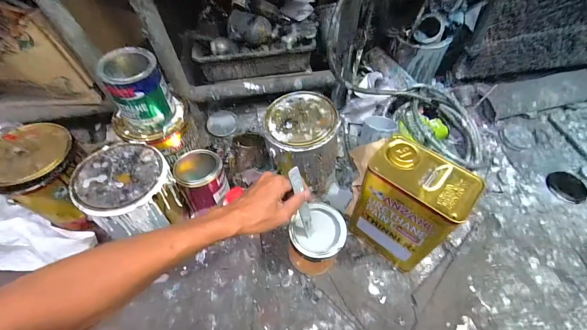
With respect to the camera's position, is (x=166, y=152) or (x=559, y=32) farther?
(x=559, y=32)

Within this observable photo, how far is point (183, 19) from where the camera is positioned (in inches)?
31.43

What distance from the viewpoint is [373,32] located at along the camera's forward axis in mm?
808

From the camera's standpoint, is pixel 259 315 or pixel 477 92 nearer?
pixel 259 315

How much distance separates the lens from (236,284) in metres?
0.608

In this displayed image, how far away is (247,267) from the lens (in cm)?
62.6

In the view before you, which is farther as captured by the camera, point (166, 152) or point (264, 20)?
point (264, 20)

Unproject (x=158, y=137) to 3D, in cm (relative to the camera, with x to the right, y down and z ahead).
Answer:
(-28.9, -5.9, 60.0)

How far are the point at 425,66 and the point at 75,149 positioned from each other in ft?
2.955

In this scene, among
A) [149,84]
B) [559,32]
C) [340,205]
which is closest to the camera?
[149,84]

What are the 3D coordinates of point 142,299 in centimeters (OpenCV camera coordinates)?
(-32.1, 28.7, 59.8)

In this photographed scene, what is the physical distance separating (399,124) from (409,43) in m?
0.226

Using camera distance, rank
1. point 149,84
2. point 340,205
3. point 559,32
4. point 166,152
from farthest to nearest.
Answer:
point 559,32 → point 340,205 → point 166,152 → point 149,84

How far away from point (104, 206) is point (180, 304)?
10.29 inches

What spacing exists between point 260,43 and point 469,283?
0.767 m

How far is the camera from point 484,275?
620 mm

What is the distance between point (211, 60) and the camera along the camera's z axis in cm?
71.0

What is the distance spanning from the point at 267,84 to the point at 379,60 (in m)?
0.329

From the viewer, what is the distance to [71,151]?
574mm

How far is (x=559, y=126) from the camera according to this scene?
33.06 inches

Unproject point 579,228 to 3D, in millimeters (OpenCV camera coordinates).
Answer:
(691, 153, 679)

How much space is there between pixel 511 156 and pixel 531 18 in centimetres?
37.0

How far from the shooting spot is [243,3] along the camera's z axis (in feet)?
2.475
